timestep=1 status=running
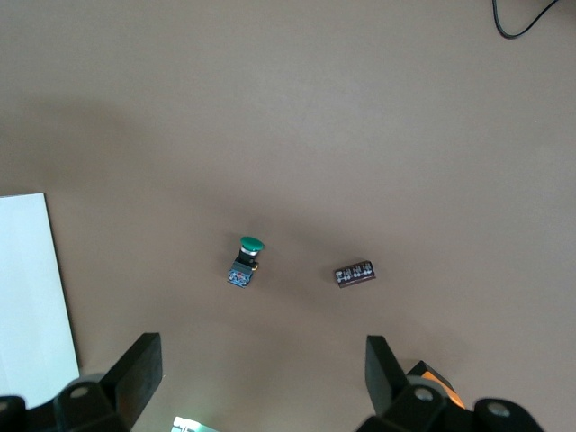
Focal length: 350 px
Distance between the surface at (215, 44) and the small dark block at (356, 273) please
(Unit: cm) 42.3cm
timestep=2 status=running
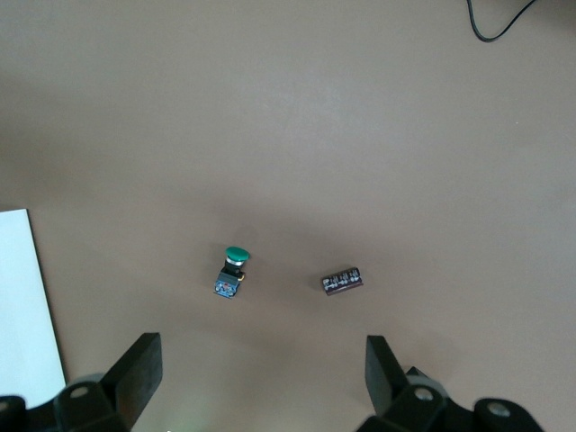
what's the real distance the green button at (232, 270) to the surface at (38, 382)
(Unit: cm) 37.7cm
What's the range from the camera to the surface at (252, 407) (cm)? 63.3cm
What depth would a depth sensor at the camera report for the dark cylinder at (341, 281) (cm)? 56.0cm
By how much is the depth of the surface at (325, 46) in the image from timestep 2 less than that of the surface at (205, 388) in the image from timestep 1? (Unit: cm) 12.5cm
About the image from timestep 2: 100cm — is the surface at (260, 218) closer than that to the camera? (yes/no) Yes
